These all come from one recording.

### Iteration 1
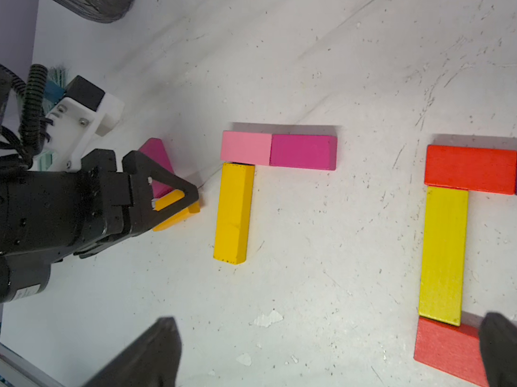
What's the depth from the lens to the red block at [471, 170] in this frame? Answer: 198 mm
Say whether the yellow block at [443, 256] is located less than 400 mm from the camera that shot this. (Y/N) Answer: Y

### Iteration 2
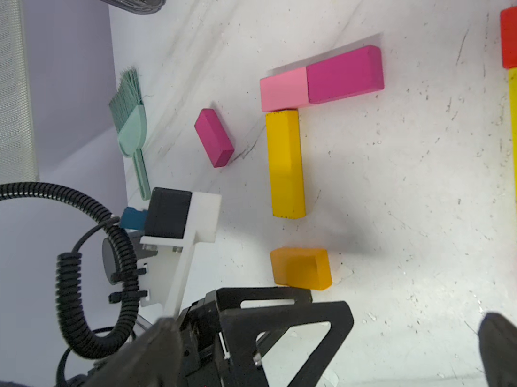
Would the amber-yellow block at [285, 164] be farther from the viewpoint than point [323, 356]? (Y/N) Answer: Y

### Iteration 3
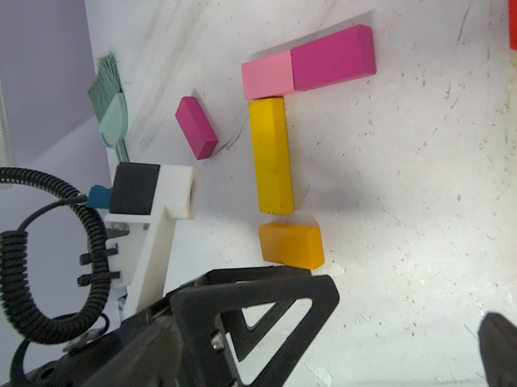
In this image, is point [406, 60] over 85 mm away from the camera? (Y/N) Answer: Y
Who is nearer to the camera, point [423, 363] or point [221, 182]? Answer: point [423, 363]
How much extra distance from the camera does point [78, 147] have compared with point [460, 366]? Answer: 469 mm
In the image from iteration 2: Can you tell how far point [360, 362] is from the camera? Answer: 265 mm
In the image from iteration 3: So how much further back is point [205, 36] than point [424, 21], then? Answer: 171 mm
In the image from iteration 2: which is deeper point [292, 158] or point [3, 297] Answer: point [3, 297]
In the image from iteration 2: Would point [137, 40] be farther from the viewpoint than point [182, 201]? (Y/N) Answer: Y
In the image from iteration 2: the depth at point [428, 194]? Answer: 195 mm
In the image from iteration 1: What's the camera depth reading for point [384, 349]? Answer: 256 mm
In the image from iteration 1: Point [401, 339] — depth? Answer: 247 mm
